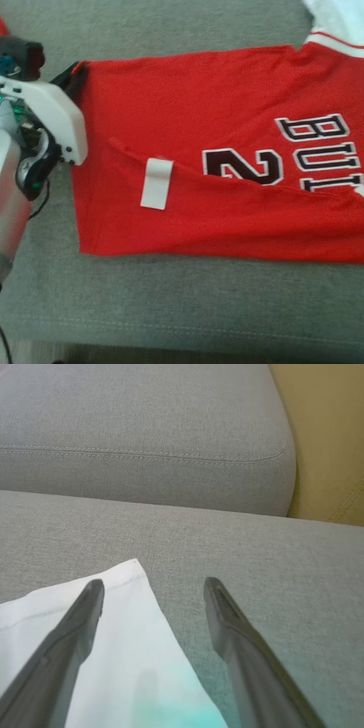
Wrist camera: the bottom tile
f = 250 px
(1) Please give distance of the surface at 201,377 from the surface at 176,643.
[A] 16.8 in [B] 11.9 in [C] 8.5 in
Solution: [A] 16.8 in
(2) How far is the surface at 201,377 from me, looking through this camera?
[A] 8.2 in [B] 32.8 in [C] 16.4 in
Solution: [C] 16.4 in
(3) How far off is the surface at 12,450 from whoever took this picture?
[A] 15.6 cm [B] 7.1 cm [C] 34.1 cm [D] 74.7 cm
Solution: [C] 34.1 cm
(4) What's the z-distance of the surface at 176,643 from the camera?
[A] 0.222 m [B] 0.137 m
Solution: [B] 0.137 m
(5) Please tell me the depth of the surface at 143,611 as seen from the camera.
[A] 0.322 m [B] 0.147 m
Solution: [B] 0.147 m
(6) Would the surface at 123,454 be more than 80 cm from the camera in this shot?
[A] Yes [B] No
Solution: [B] No
